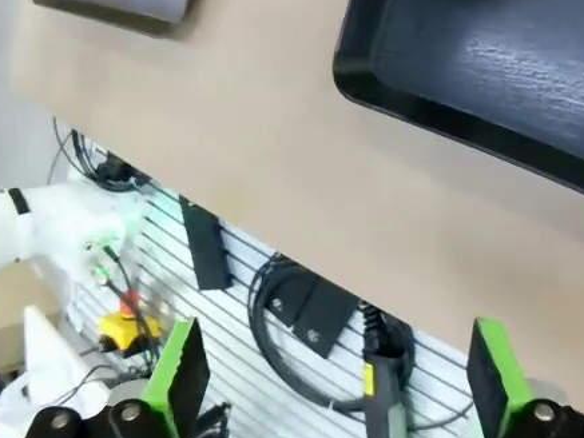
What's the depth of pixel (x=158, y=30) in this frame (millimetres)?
The camera is 480 mm from pixel (x=158, y=30).
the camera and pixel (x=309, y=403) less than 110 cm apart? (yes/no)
yes
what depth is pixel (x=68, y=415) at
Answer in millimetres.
Maybe 95 mm.
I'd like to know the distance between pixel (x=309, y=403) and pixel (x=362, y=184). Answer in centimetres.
approx 39.3 cm
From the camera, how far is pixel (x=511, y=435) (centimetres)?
Approximately 8.4 cm.
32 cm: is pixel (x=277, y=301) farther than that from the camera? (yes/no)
yes
